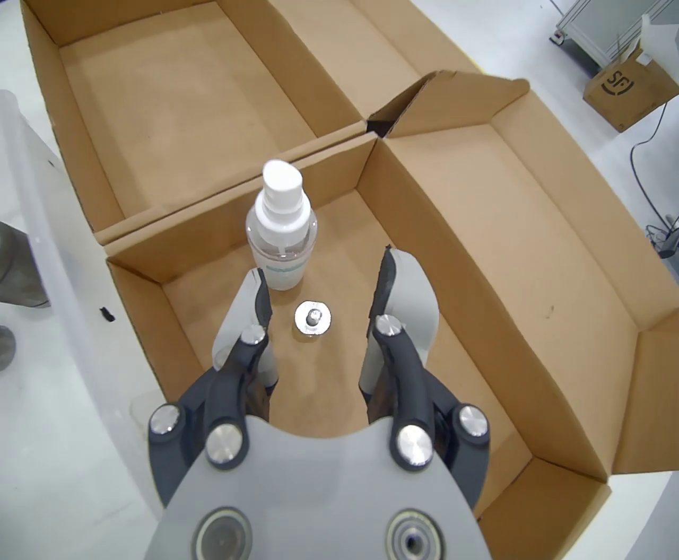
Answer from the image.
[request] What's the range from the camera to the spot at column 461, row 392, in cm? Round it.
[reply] Roughly 22 centimetres.
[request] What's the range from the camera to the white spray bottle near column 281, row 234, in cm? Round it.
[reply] Roughly 12 centimetres.
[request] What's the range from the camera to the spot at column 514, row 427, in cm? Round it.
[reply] Roughly 22 centimetres.
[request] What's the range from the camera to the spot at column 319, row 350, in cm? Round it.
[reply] Roughly 21 centimetres.
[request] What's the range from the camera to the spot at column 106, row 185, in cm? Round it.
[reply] Roughly 21 centimetres.
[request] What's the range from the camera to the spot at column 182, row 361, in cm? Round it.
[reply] Roughly 17 centimetres.
